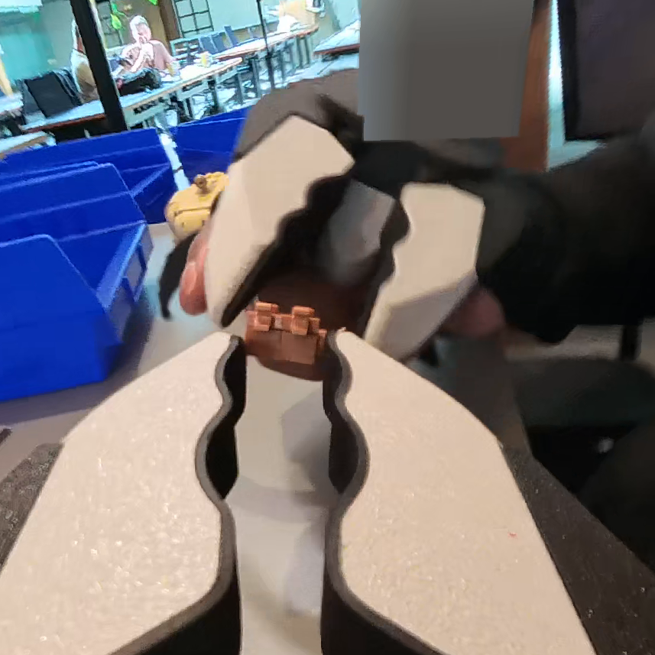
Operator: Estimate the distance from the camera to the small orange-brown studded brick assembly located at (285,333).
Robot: As far as I can tell, the small orange-brown studded brick assembly located at (285,333) is 137 millimetres from the camera.
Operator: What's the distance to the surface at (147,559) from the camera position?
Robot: The camera depth at the surface at (147,559) is 71 millimetres.
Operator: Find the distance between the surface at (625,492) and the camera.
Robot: Seen from the camera, the surface at (625,492) lies at a depth of 269 millimetres.
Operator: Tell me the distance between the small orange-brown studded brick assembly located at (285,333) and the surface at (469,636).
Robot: Measured in 3D, the distance from the small orange-brown studded brick assembly located at (285,333) to the surface at (469,636) is 83 millimetres.
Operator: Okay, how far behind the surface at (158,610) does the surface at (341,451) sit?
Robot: The surface at (341,451) sits deeper in the scene than the surface at (158,610), by 37 millimetres.
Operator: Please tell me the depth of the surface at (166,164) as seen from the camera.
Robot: The picture puts the surface at (166,164) at a depth of 901 millimetres.
